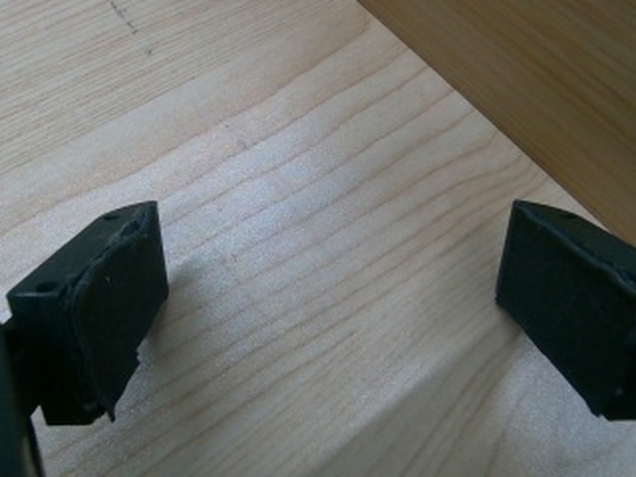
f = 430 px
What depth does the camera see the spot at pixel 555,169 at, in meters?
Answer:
0.113 m.
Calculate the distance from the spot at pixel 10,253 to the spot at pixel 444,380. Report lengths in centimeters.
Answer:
10.6 cm.
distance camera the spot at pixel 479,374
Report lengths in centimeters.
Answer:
9.5 cm.
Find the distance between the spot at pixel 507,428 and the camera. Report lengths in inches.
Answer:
3.6 in.
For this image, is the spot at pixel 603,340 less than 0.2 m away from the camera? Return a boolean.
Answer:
True
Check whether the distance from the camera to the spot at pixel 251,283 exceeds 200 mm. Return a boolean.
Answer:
False
